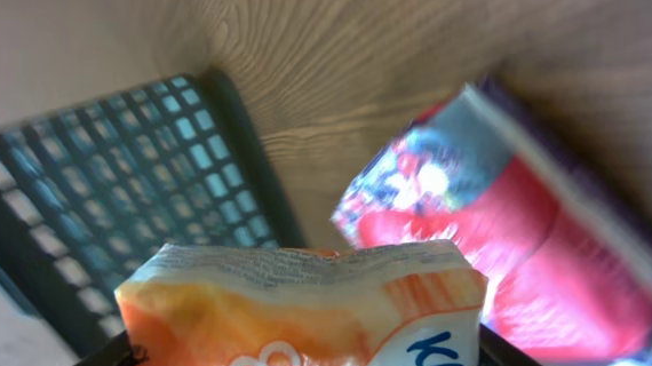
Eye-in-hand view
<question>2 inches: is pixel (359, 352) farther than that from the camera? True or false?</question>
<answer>true</answer>
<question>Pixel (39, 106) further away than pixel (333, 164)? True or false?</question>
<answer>true</answer>
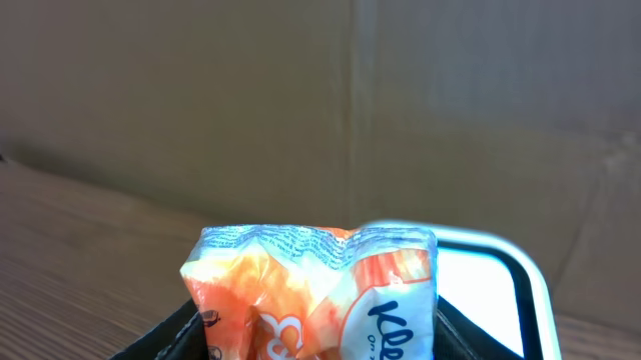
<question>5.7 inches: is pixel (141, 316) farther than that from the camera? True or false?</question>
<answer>true</answer>
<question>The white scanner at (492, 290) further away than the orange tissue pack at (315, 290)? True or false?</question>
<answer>true</answer>
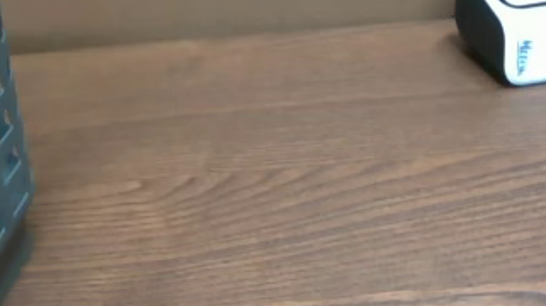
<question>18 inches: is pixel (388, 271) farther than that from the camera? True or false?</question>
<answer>false</answer>
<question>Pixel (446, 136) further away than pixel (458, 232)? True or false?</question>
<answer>true</answer>
